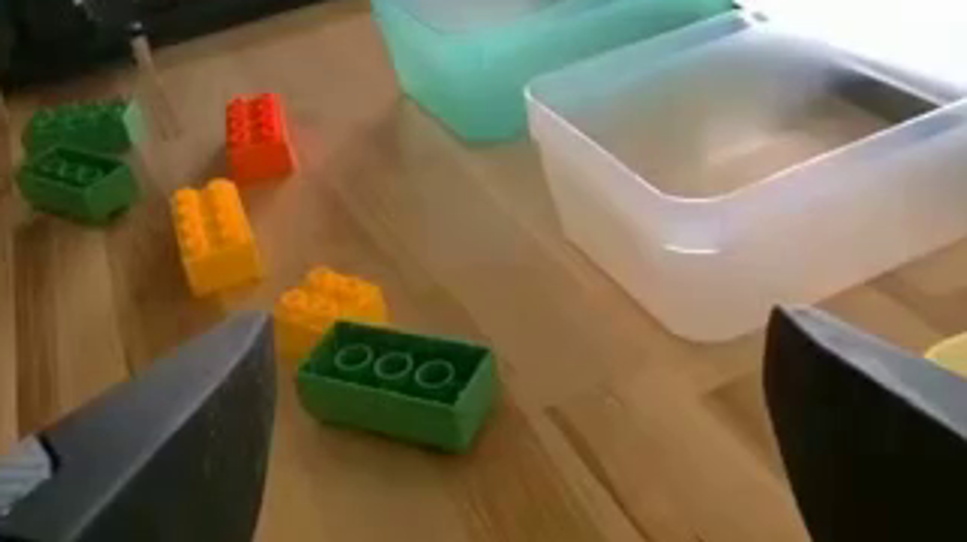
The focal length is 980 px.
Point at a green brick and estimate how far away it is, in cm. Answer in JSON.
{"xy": [402, 386], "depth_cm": 32.9}
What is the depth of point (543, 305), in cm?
39.1
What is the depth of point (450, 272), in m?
0.419
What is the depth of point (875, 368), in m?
0.087
